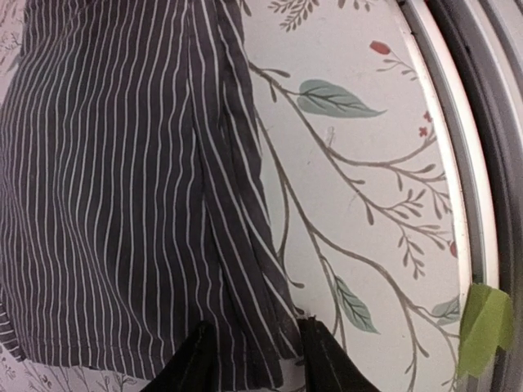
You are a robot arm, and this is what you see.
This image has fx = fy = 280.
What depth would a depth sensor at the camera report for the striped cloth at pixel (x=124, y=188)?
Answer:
11.1 centimeters
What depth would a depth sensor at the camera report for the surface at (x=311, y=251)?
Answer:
10.1 centimeters
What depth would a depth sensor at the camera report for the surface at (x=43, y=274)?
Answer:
11.9 centimeters
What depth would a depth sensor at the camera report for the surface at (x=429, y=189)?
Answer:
9.3 centimeters
